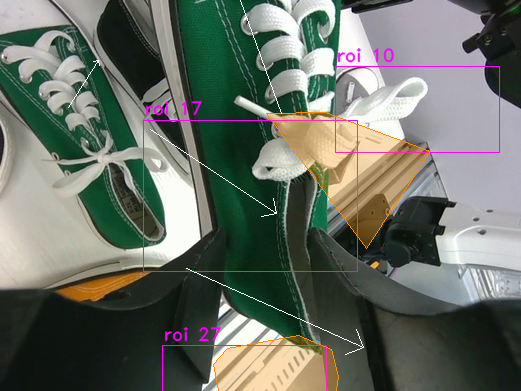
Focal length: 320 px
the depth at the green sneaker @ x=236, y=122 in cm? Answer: about 13.4 cm
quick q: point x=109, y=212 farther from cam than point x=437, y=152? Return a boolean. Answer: false
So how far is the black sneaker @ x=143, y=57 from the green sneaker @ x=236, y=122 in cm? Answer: about 22.3 cm
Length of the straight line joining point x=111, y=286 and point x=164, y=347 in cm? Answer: about 24.9 cm
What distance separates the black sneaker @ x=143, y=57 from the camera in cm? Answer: about 30.2 cm
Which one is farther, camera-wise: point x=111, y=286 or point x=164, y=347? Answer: point x=111, y=286
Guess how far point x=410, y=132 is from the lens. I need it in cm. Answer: about 69.0 cm
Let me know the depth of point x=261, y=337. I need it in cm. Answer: about 40.4 cm
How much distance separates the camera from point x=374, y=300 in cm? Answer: about 6.8 cm
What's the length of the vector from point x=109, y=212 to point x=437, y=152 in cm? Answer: about 66.4 cm
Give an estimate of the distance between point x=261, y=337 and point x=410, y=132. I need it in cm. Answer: about 53.6 cm
